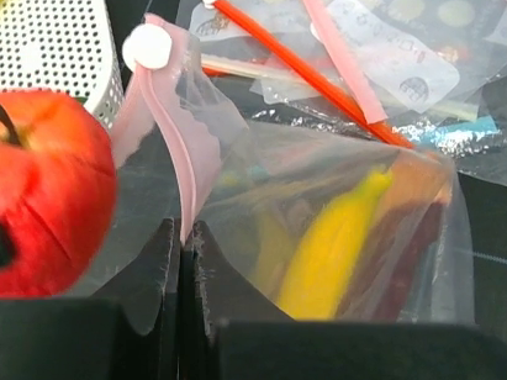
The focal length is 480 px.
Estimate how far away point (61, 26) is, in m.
0.538
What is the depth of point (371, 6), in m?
0.435
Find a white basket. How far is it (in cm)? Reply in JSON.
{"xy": [46, 37], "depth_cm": 53.9}
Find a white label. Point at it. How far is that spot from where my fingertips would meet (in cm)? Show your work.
Where the fingertips would meet: at (182, 234), depth ≈ 14.9 cm
White label: at (396, 62), depth ≈ 40.6 cm
Forward = object depth - fingertip depth = 40.6 - 14.9 = 25.7 cm
Right of the fingertips ≈ 17.6 cm
Down from the fingertips ≈ -11.4 cm
Straight-line distance = √(forward² + right² + down²) = √(25.7² + 17.6² + (-11.4)²) = 33.2 cm
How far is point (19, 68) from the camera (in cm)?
53.7
